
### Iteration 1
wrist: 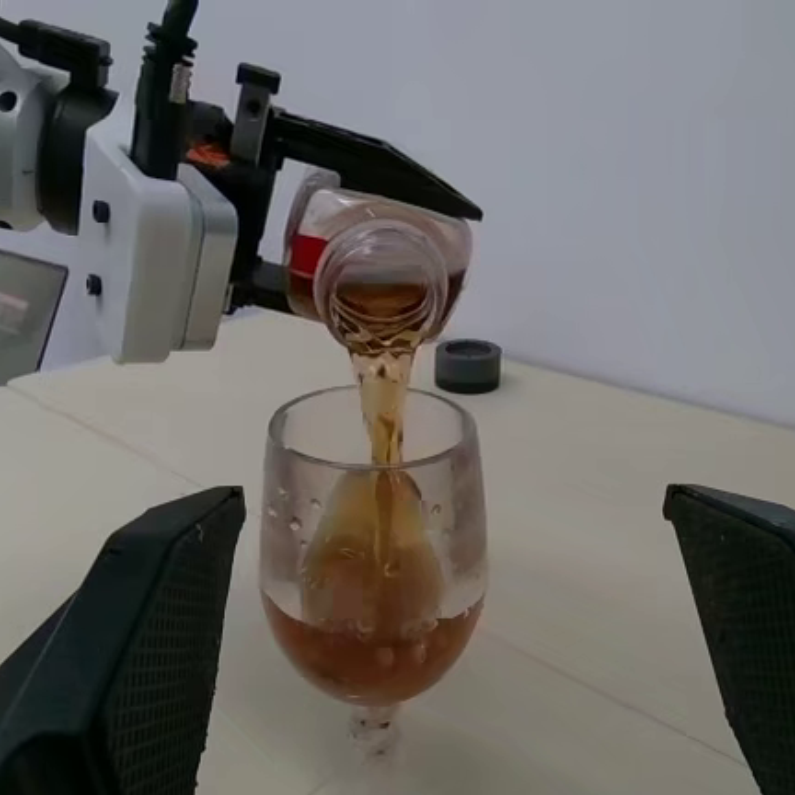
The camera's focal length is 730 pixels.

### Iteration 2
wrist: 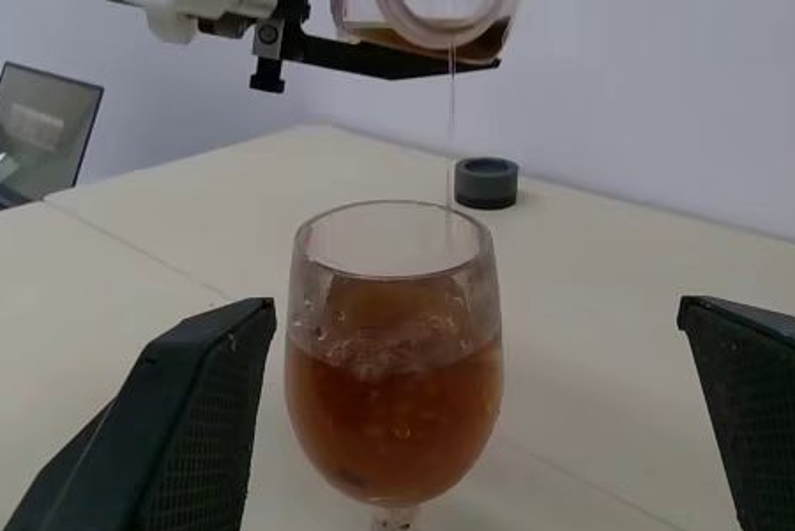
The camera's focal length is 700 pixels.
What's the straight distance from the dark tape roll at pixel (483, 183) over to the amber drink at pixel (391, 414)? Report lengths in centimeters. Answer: 49.9 centimetres
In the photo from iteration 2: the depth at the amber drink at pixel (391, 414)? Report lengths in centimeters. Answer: 20.5 centimetres
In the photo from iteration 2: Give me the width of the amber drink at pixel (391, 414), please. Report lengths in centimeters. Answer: 7.0 centimetres
